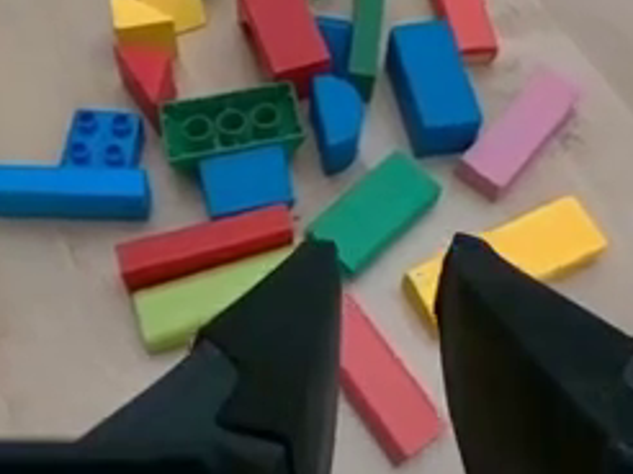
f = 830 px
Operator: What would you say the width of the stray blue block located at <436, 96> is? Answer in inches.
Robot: 1.4 in, roughly.
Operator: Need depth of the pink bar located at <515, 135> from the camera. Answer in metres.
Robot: Maybe 0.402 m.
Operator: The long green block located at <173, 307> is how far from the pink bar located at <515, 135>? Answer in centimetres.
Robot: Estimated: 18.0 cm.
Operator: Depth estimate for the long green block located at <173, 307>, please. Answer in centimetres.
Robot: Roughly 34.7 cm from the viewpoint.
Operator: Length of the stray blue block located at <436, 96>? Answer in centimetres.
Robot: About 6.7 cm.
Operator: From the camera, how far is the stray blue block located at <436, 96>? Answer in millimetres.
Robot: 393 mm from the camera.
